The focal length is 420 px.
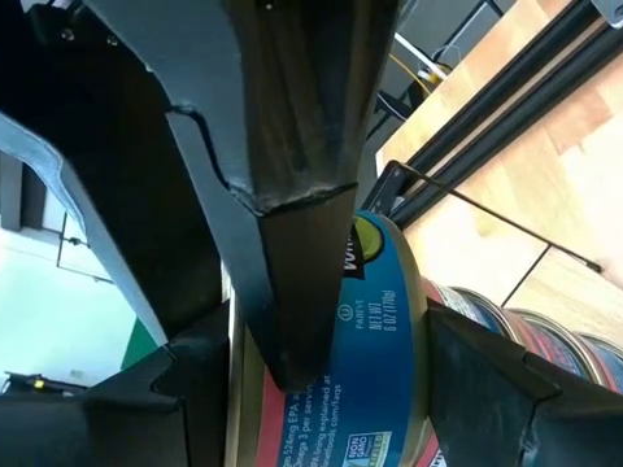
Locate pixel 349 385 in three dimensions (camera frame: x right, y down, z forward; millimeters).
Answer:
(8, 31, 85)

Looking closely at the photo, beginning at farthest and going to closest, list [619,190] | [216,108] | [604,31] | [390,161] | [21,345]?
[21,345] → [390,161] → [604,31] → [619,190] → [216,108]

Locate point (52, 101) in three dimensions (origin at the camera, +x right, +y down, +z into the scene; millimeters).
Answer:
(-50, -25, 79)

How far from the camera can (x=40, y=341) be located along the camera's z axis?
3.381m

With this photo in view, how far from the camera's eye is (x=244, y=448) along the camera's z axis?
8.1cm

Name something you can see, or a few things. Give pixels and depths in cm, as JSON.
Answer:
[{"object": "blue-labelled tin", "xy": [378, 339], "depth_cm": 8.8}, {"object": "label wall", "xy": [384, 305], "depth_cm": 9.2}]

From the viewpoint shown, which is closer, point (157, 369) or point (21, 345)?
point (157, 369)

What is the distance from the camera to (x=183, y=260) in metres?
0.092

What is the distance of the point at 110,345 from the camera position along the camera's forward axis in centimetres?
358.0

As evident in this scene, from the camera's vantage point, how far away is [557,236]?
1.090ft

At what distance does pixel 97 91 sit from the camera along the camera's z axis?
0.281ft

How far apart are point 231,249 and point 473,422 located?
5.2 centimetres

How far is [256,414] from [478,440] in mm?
40

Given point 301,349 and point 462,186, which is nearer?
point 301,349

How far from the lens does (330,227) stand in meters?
0.070

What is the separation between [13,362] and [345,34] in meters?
4.138

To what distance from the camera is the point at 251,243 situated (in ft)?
0.203

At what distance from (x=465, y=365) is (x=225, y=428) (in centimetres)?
4.5
